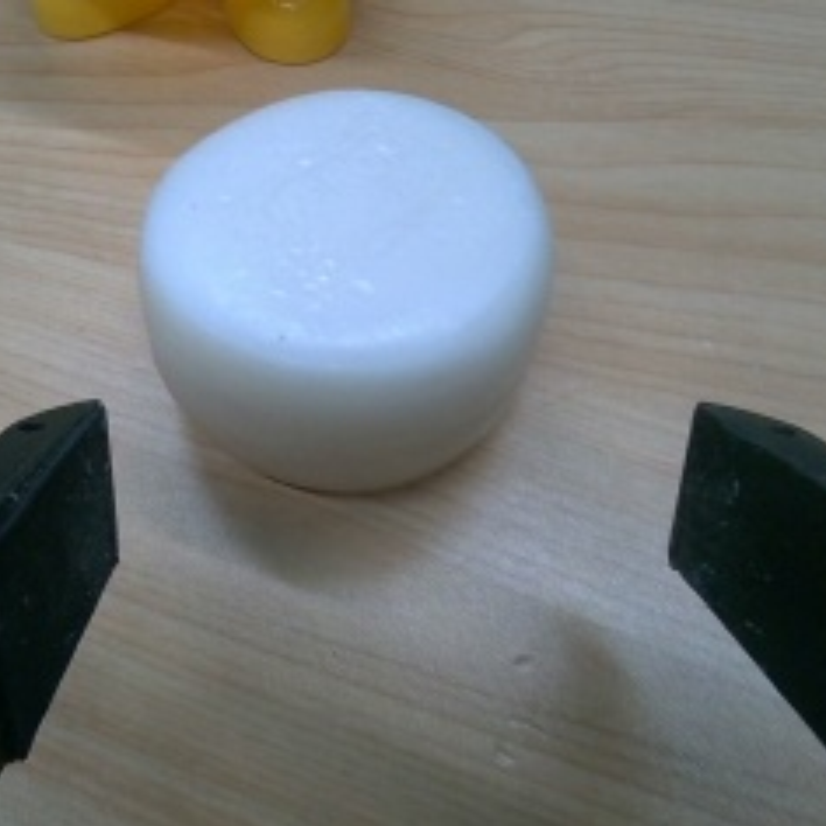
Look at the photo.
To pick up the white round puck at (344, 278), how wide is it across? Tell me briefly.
The white round puck at (344, 278) is approximately 6 cm in width.
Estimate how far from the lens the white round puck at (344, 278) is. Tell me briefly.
Looking through the camera, the white round puck at (344, 278) is about 11 cm away.
